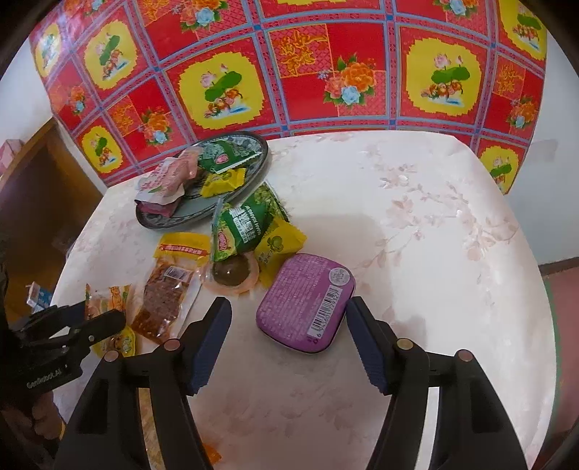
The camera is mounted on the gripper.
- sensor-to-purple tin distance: 11.8cm
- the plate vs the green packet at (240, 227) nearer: The green packet
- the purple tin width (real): 4.5cm
